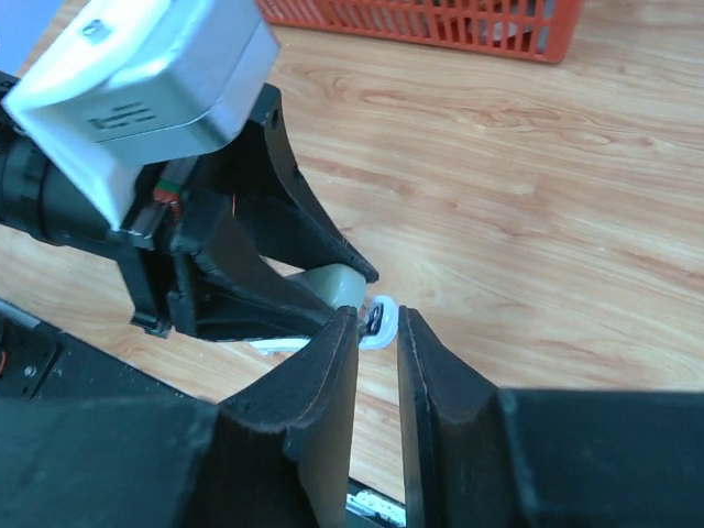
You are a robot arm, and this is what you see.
The surface at <593, 380> lies at roughly 366 mm from the camera.
Of the surface at <677, 212> and the surface at <526, 98>, the camera is closer to the surface at <677, 212>.
The Euclidean distance from the surface at <28, 175> to the surface at <593, 380> measures 384 mm.
The surface at <28, 175> sits 167 mm from the camera.
The surface at <61, 233> is at a depth of 179 mm.
Depth-wise, the surface at <520, 187> exceeds the surface at <228, 283> by 272 mm.
The Euclidean distance from the surface at <520, 187> to the surface at <677, 212> measures 132 mm.
